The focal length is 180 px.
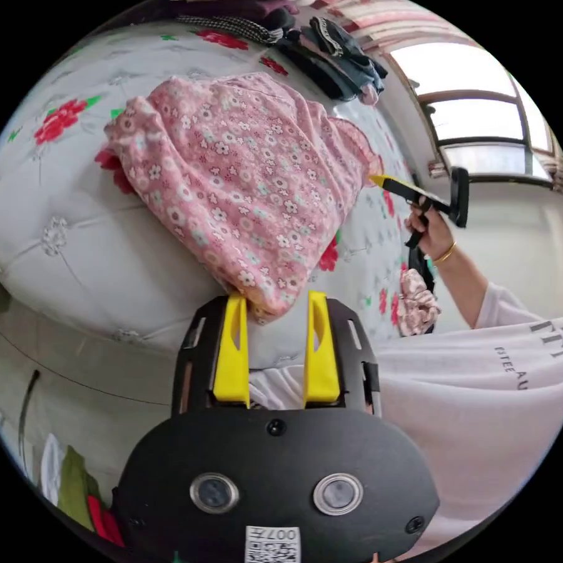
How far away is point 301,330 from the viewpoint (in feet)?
0.836

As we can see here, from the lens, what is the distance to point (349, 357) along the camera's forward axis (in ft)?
0.243

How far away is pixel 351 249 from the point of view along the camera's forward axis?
13.07 inches

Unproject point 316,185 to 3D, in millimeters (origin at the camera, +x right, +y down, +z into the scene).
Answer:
(41, -113, 188)

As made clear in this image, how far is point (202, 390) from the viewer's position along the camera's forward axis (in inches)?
2.27

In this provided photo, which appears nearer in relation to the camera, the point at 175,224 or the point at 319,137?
the point at 175,224

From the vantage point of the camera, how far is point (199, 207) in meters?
0.124

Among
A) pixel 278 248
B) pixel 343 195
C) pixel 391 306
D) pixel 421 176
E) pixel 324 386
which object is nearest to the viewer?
pixel 324 386

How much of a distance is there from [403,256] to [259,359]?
31.72 inches

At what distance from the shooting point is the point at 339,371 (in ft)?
0.223

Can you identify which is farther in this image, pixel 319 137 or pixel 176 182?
pixel 319 137

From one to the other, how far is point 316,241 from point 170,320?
16.7cm

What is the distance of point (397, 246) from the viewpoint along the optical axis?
2.103ft

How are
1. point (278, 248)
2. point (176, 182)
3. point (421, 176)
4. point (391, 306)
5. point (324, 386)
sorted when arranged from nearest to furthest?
point (324, 386)
point (176, 182)
point (278, 248)
point (391, 306)
point (421, 176)

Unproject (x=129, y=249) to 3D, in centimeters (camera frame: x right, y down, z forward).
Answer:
(-13.2, -3.0, 11.8)

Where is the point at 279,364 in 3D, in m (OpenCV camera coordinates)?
(-0.002, 0.119, 0.236)

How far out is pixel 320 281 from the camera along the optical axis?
10.30 inches

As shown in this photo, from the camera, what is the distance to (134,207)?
0.118 meters

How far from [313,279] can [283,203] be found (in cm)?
12.2

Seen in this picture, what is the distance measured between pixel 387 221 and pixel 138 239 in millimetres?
689

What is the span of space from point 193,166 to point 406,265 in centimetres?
95.1

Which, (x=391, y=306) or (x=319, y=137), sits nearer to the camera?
(x=319, y=137)

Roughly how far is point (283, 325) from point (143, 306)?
0.555 ft
